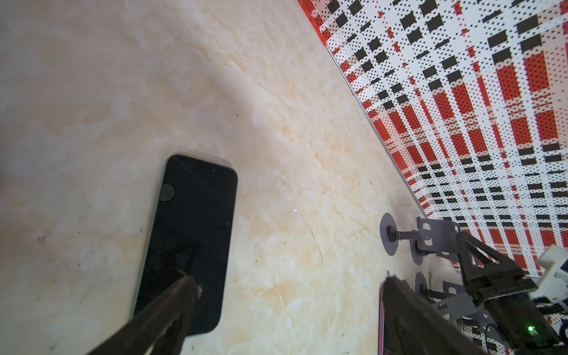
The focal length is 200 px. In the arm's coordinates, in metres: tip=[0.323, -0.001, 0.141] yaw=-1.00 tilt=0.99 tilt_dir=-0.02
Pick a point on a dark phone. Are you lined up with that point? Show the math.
Dark phone: pixel (190, 235)
Spot straight below the gripper: (197, 267)
Gap right in the picture ≈ -0.010 m
Gap up in the picture ≈ 0.027 m
Picture right, in the arm's axes = (cos(yaw), sin(yaw)) = (cos(-1.00), sin(-1.00)) = (0.540, -0.841)
Picture up, in the arm's axes = (-sin(yaw), cos(yaw)) = (0.841, 0.540)
Move = gap right × picture right + gap up × picture up = -0.010 × (0.540, -0.841) + 0.027 × (0.841, 0.540) = (0.017, 0.023) m
Target = tip + move = (0.323, -0.001) + (0.017, 0.023) = (0.340, 0.022) m
Distance to move = √(0.017² + 0.023²) = 0.029 m
Lined up (within 0.02 m)? 0.029 ≥ 0.02, so no
